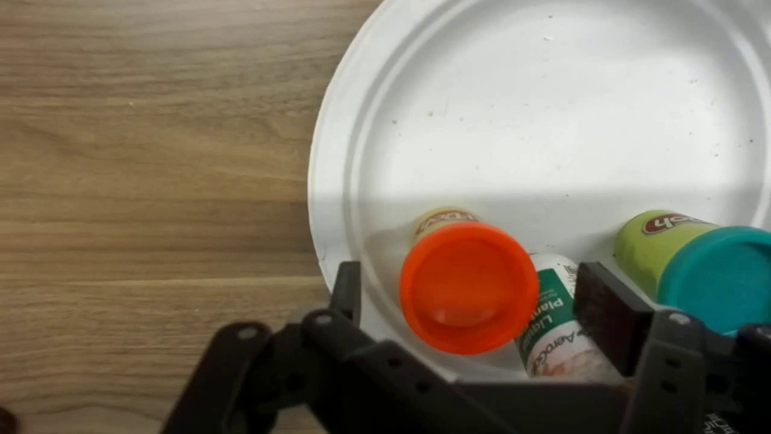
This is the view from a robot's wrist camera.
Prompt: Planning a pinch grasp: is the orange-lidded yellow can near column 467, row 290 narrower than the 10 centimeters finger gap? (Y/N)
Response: Y

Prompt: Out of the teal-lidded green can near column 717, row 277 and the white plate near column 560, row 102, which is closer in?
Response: The teal-lidded green can is closer.

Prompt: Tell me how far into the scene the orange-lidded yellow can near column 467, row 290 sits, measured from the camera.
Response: Looks like 16.3 centimeters.

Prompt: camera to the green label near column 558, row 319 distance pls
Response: Close to 15.9 centimeters.

